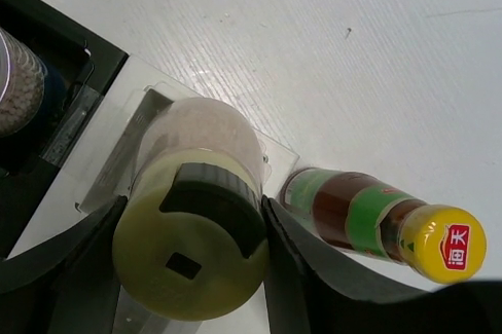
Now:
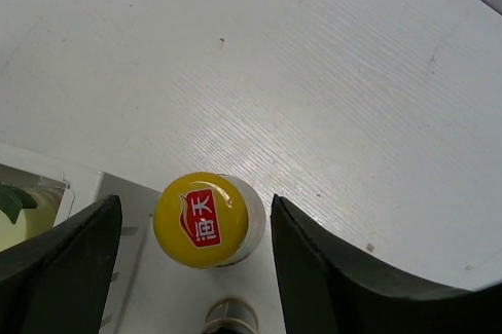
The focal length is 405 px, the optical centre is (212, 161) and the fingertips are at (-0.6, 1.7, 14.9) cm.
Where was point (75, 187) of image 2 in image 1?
[272, 162]
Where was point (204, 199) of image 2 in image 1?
[462, 233]
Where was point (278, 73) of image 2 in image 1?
[389, 79]
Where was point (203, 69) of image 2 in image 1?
[324, 52]
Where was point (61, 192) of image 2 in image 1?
[261, 164]
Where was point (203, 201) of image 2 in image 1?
[461, 234]
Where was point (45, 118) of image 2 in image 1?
[160, 51]
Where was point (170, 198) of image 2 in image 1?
[435, 225]
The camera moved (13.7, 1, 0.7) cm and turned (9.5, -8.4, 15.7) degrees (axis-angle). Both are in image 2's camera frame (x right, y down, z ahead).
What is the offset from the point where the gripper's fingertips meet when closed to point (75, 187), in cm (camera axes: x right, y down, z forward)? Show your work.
Same point in image 1: (272, 162)
Lens distortion: small
Corrected for the turn = (272, 162) rotated by (-9.5, 8.4, -15.7) degrees = (342, 205)
Parallax in x = 342 - 75 = 267 px
Pixels from centre = 342 - 212 = 130 px
Depth = (focal length * move right - pixels from centre * move ahead) / parallax = (405 * 13.7 - 130 * 0.7) / 267 = (5548.5 - 91) / 267 = 5457.5 / 267 = 20.4 cm
Right of the camera = (x - centre x) * depth / focal length = (75 - 212) * 20.4 / 405 = -6.9 cm
Down from the camera = (y - centre y) * depth / focal length = (187 - 161) * 20.4 / 405 = 1.3 cm
From the fingertips = (right, down, depth) - fingertips = (-6.9, 1.3, 20.4) - (-0.6, 1.7, 14.9) = (-6.3, -0.4, 5.5) cm
If I closed now, would that point be between the fingertips? no
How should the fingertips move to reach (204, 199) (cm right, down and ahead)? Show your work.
Same point in image 1: (462, 233)
Lens distortion: small
Corrected for the turn = (462, 233) rotated by (-9.5, 8.4, -15.7) degrees = (585, 225)
Parallax in x = 585 - 204 = 381 px
Pixels from centre = 585 - 212 = 373 px
Depth = (focal length * move right - pixels from centre * move ahead) / parallax = (405 * 13.7 - 373 * 0.7) / 381 = (5548.5 - 261.1) / 381 = 5287.4 / 381 = 13.9 cm
Right of the camera = (x - centre x) * depth / focal length = (204 - 212) * 13.9 / 405 = -0.3 cm
Down from the camera = (y - centre y) * depth / focal length = (199 - 161) * 13.9 / 405 = 1.3 cm
From the fingertips = (right, down, depth) - fingertips = (-0.3, 1.3, 13.9) - (-0.6, 1.7, 14.9) = (0.3, -0.4, -1.0) cm
If I closed now, would that point be between the fingertips? maybe
